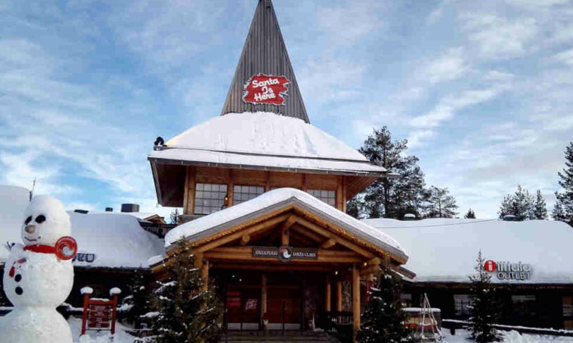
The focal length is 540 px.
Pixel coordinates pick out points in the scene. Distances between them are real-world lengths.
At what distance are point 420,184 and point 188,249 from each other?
31.4 m

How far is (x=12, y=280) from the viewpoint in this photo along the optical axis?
10.4 m

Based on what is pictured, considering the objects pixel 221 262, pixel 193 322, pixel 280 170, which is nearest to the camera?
pixel 193 322

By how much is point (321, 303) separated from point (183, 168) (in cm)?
754

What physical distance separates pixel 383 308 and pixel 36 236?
9.16 metres

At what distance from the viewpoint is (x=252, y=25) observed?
88.3ft

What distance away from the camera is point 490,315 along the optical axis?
54.9ft

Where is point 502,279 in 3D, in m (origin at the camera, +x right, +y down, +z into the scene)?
(8.81, 4.42, 21.67)

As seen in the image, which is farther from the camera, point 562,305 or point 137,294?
point 562,305

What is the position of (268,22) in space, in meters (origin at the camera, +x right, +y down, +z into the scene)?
(-0.89, -7.50, 27.13)

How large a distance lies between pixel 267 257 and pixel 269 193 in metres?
1.84

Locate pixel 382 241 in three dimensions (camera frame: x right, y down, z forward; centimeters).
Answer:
(273, 198, 1517)

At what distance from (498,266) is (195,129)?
13.8 m

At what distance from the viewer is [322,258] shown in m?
15.8

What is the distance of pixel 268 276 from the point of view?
794 inches

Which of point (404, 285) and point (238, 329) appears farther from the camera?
point (404, 285)

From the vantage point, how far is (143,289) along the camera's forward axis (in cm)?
1795

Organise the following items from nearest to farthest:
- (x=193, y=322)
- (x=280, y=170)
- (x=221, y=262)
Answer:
(x=193, y=322) → (x=221, y=262) → (x=280, y=170)

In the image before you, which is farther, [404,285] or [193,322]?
[404,285]

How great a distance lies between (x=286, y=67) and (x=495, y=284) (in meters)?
13.5

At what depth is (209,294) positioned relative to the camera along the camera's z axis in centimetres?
1402

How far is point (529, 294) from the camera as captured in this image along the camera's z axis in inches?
911

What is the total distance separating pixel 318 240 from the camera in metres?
16.5
